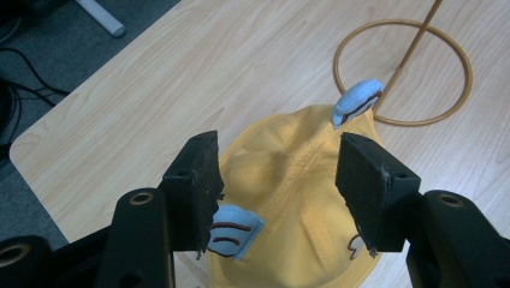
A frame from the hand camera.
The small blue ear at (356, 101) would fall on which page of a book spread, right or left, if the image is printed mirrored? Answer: left
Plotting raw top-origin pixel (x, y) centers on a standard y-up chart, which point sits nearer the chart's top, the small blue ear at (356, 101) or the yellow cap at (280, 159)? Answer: the yellow cap
